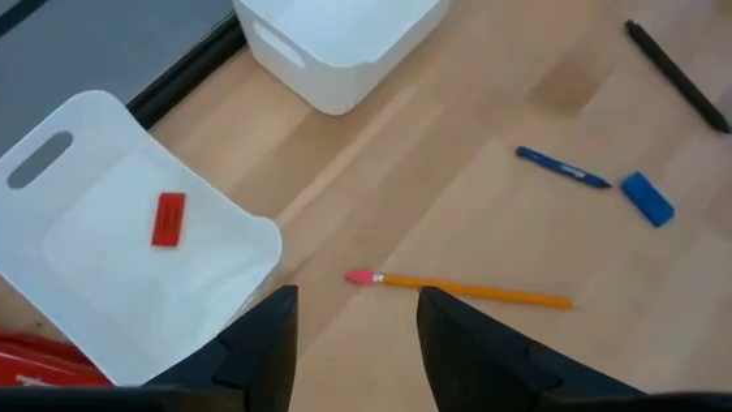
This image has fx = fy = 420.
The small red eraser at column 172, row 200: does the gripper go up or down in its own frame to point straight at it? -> down
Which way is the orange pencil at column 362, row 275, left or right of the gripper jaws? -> right
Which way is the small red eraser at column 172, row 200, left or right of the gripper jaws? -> left
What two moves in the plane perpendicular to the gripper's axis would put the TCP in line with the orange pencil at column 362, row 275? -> 2.5 cm to the right / 9.3 cm down
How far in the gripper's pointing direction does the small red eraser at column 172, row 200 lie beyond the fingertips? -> 25.4 cm
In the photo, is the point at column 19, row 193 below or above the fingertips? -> above
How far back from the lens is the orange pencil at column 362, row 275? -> 34.9 cm
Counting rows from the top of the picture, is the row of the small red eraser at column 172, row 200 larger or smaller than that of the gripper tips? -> smaller
